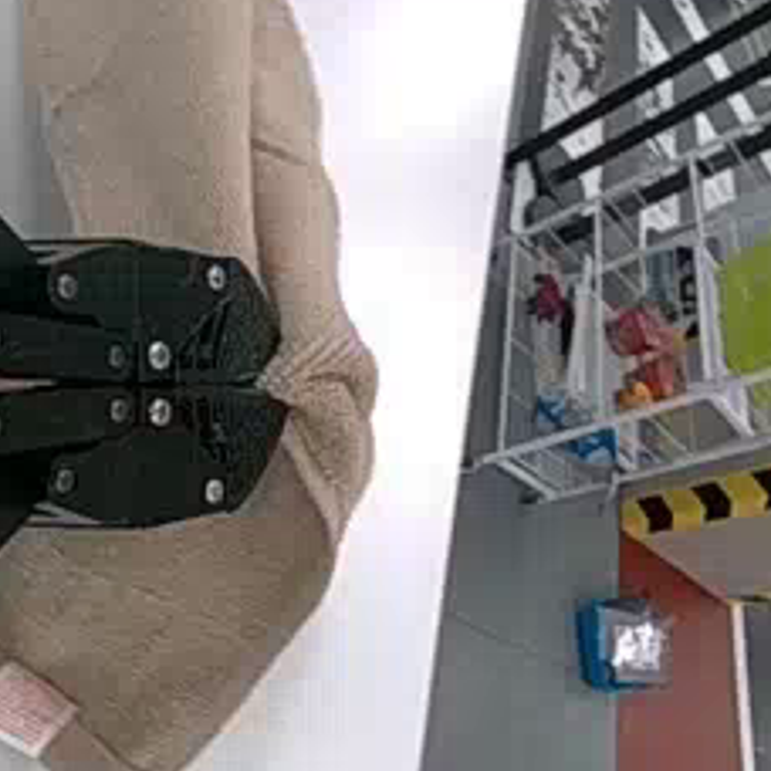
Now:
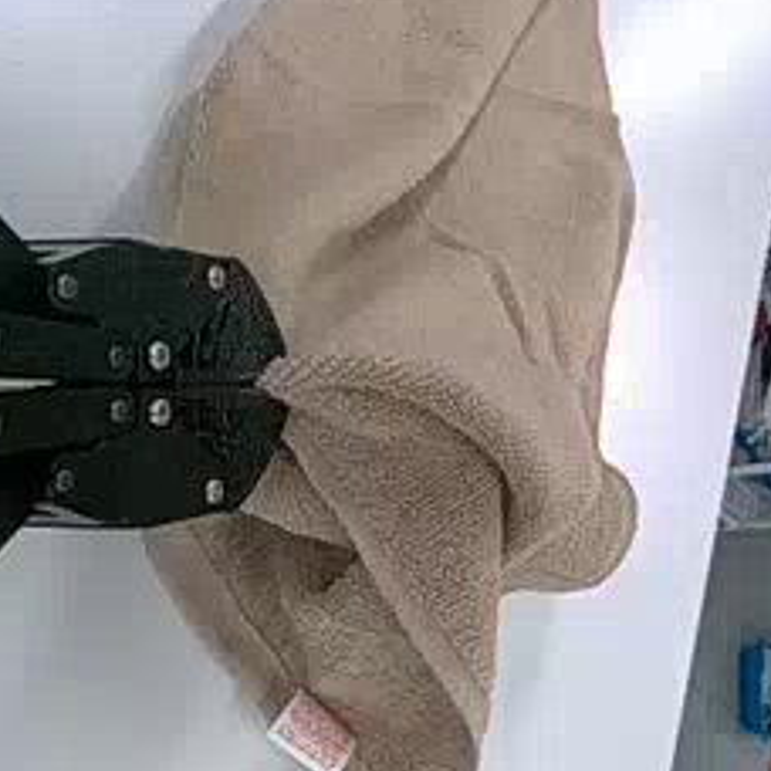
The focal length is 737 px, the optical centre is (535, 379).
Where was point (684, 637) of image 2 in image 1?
[430, 585]
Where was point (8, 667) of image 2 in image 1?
out of view
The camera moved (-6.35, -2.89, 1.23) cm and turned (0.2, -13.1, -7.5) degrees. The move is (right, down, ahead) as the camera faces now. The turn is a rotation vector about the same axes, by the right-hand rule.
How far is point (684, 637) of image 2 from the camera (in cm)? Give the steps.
Match in image 1: (430, 585)
Lens distortion: small
Corrected for the turn = (430, 585) rotated by (-0.2, 13.1, 7.5) degrees = (573, 581)
Disparity in x = 573 - 684 = -111 px
Pixels from centre = 573 - 535 = 38 px
Depth = (focal length * move right - pixels from centre * move ahead) / disparity = (737 * (-6.35) - 38 * 1.23) / (-111) = (-4679.95 - 46.74) / (-111) = -4726.69 / (-111) = 42.6 cm
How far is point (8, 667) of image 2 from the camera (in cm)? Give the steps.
Match in image 1: out of view, so can't triangulate
Depth: about 20.5 cm
